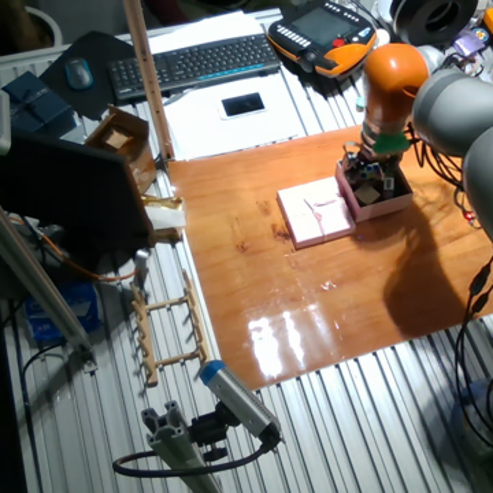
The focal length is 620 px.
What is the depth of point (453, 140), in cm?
99.5
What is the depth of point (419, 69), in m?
1.137
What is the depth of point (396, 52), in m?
1.126
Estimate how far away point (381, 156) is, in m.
1.395
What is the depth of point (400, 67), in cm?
111.9
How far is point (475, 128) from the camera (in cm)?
97.3
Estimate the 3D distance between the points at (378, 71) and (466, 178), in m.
0.354
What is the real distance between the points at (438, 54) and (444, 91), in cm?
21.4
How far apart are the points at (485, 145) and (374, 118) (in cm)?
43.2
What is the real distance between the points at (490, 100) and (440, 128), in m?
0.088
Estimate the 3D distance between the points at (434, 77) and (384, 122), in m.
0.223
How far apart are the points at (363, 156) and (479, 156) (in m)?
0.592
